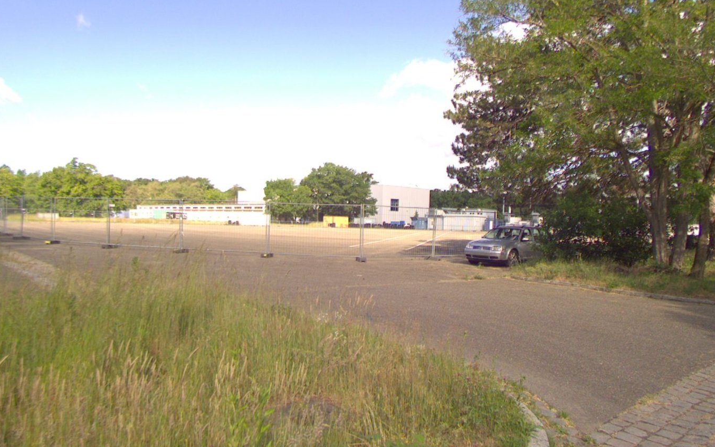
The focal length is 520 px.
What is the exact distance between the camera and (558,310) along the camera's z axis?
9.32m

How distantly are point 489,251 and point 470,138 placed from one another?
6417mm

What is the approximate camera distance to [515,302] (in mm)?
9999

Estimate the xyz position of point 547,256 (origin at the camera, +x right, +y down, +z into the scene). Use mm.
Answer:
(5993, 1024, 16940)

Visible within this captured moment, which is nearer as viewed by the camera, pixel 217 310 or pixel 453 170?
pixel 217 310

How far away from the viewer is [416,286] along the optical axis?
39.2 feet

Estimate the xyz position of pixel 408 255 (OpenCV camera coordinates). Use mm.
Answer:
(2090, 1286, 21931)

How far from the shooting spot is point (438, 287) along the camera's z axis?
12.0 meters

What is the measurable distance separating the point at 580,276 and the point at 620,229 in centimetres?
240

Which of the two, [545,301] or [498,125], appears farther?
[498,125]

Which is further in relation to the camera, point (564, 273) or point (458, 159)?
point (458, 159)

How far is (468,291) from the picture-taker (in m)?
11.4

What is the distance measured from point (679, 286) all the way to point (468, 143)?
1489 cm

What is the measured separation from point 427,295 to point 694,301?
19.2 feet

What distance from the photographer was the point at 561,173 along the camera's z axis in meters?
24.3

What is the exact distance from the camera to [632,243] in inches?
631

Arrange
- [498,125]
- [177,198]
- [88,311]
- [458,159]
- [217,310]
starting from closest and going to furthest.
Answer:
1. [88,311]
2. [217,310]
3. [177,198]
4. [498,125]
5. [458,159]

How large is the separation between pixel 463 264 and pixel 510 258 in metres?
1.62

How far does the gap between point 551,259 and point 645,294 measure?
14.0 ft

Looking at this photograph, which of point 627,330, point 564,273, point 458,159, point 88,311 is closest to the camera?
point 88,311

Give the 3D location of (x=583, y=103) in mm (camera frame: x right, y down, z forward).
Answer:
(5787, -2947, 13809)

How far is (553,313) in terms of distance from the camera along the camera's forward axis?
29.1 feet

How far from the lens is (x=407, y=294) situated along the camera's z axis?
1063 centimetres
